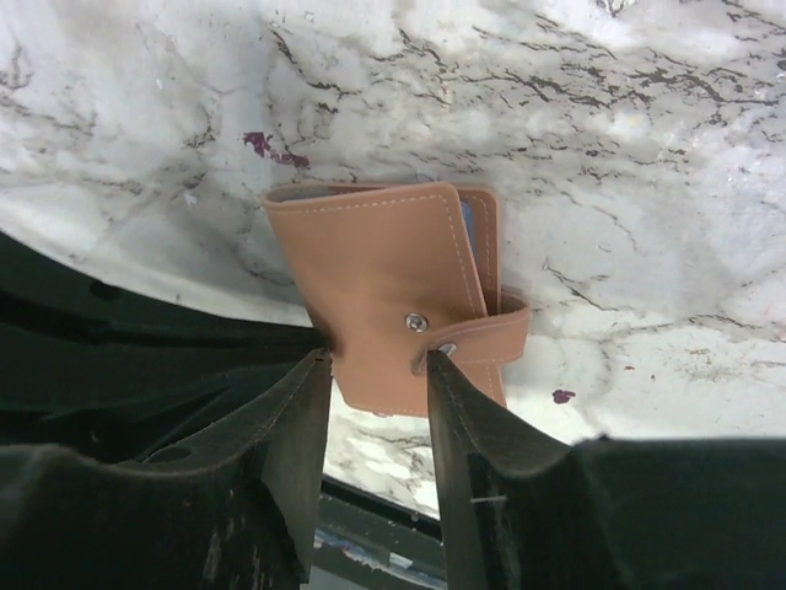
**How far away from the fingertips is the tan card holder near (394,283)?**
I estimate 1 inch.

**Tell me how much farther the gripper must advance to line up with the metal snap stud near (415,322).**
I'd say 1 inch.

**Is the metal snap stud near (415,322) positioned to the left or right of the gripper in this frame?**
Right, that's it.

